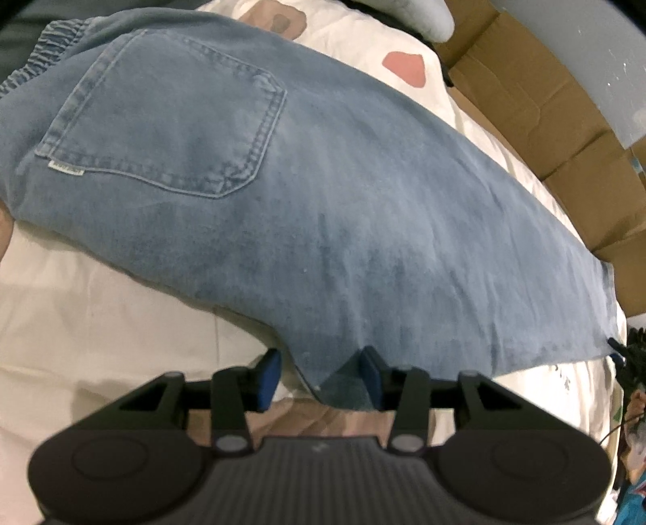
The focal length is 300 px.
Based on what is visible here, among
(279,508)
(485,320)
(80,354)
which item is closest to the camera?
(279,508)

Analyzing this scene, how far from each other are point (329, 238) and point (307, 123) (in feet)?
0.260

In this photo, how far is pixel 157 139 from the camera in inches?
5.32

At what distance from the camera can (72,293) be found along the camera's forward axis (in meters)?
0.123

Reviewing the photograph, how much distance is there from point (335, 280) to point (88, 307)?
140mm

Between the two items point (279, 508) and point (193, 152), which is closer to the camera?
point (279, 508)

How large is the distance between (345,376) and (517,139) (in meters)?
0.628

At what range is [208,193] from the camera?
0.467ft

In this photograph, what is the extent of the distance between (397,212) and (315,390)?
4.82 inches

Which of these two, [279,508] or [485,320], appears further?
[485,320]

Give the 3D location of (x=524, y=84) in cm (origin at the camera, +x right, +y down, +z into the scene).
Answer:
(39.6, -38.3, 38.6)

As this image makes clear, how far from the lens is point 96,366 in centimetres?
11.9

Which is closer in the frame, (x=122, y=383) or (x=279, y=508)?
(x=279, y=508)

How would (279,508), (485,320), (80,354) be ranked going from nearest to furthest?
1. (279,508)
2. (80,354)
3. (485,320)

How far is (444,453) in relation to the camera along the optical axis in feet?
0.166

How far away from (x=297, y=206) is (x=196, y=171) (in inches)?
2.35

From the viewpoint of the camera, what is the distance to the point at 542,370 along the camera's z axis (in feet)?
0.800

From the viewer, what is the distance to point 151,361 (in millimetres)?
132

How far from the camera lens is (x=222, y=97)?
0.504ft

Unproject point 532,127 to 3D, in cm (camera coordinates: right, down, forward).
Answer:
(43.3, -31.5, 44.0)

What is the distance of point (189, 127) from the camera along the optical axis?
14.4 centimetres

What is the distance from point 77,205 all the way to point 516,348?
327mm

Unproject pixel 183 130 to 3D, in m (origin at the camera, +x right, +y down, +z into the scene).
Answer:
(-0.081, -0.086, 0.142)
